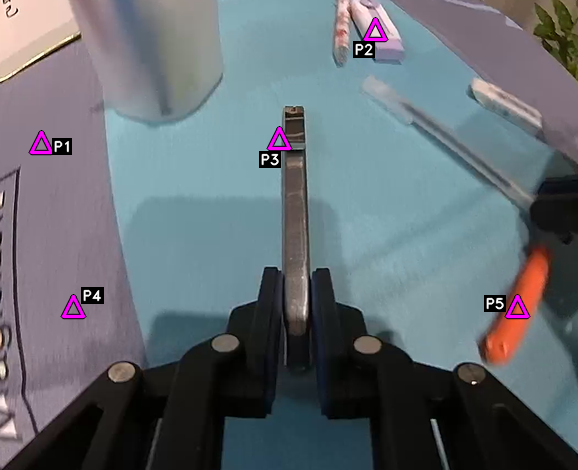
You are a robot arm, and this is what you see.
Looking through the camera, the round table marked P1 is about 15.9 centimetres away.
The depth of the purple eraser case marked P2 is 19.3 centimetres.
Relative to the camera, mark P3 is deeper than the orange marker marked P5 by 4.5 centimetres.
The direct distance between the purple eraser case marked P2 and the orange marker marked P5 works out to 19.1 centimetres.
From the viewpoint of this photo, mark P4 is 12.1 centimetres away.
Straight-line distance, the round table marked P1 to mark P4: 11.0 centimetres.
